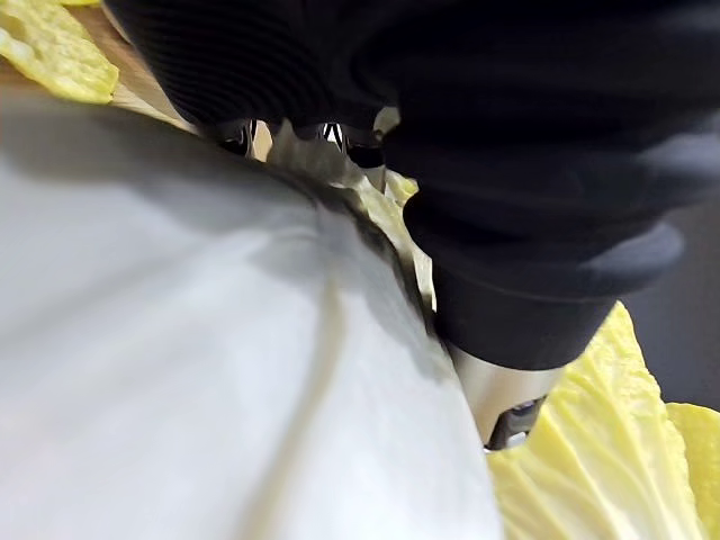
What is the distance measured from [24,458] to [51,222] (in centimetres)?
4.5

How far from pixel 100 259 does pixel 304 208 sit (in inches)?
1.88

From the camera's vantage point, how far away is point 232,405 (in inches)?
2.13

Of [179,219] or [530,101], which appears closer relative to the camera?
[530,101]

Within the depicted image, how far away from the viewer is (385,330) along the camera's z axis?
0.239ft

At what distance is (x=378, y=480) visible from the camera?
6.1 centimetres

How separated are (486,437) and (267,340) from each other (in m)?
0.053

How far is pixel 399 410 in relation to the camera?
66 mm

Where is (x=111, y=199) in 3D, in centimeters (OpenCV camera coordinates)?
(-5.6, -1.8, 7.4)

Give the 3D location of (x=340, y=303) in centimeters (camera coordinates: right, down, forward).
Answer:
(-0.7, 0.5, 7.8)

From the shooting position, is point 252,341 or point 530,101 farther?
point 252,341

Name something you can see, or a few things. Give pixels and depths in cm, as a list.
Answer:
- white stalk [225,372]: 5.7 cm

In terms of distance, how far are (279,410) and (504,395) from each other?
4.3cm

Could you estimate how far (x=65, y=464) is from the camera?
0.132ft

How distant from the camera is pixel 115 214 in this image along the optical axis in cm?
7.2

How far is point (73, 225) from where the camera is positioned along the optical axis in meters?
0.066

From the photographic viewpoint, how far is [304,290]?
80 mm
